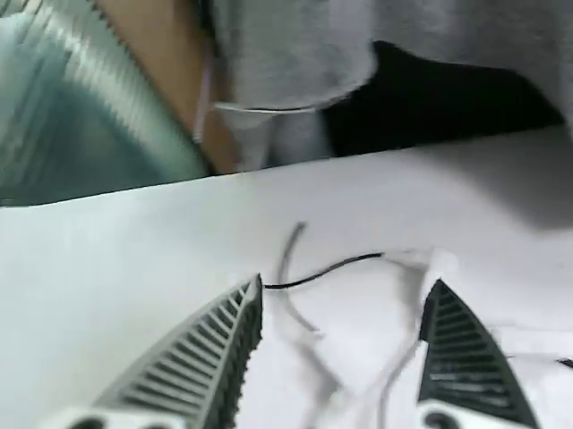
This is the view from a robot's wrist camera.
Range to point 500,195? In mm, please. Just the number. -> 385
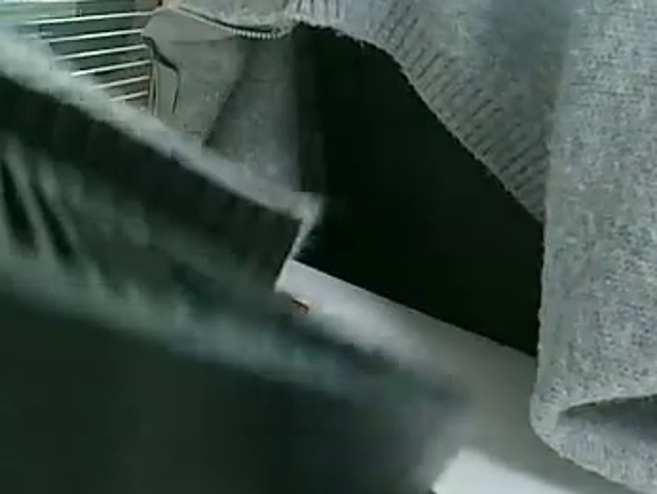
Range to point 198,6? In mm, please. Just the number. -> 440
